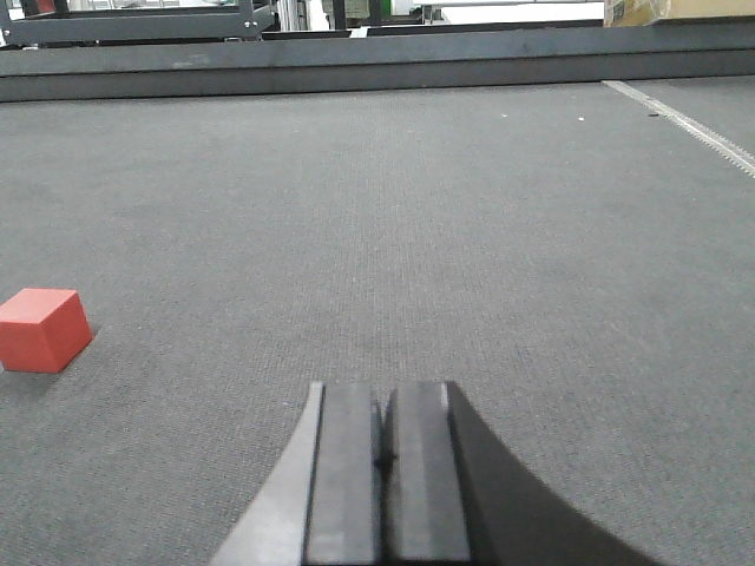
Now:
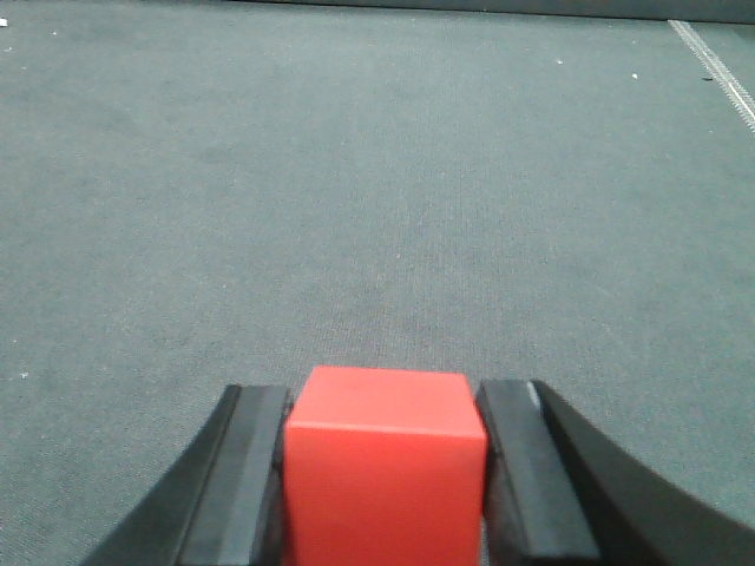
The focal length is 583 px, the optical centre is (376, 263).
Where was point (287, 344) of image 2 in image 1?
[217, 380]
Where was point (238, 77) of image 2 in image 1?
[173, 149]
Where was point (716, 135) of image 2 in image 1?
[676, 154]
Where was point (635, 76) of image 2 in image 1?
[581, 118]
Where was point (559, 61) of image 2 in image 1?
[504, 115]
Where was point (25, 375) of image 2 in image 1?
out of view
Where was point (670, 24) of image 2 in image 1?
[604, 83]
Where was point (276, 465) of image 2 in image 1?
on the gripper
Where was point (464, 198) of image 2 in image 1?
[423, 224]
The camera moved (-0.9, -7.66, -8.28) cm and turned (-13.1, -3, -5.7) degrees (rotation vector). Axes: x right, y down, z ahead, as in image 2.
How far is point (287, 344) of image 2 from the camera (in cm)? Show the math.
In image 1: (217, 380)
Lens distortion: small
Corrected for the turn = (217, 380) rotated by (13.1, 3, 5.7) degrees = (248, 230)
Parallax in y = 230 − 344 = -114 px
Pixels from centre = 230 − 263 = -33 px
Depth = (focal length × move down − pixels from centre × move ahead) ÷ parallax = (583 × (-7.66) − (-33) × (-8.28)) ÷ (-114) = (-4465.78 − 273.24) ÷ (-114) = -4739.02 ÷ (-114) = 41.6 cm
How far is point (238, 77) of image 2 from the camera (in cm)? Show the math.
In image 1: (173, 149)
Lens distortion: small
Corrected for the turn = (173, 149) rotated by (13.1, 3, 5.7) degrees = (212, -15)
Parallax in y = -15 − 77 = -92 px
Pixels from centre = -15 − 263 = -278 px
Depth = (focal length × move down − pixels from centre × move ahead) ÷ parallax = (583 × (-7.66) − (-278) × (-8.28)) ÷ (-92) = (-4465.78 − 2301.84) ÷ (-92) = -6767.62 ÷ (-92) = 73.6 cm
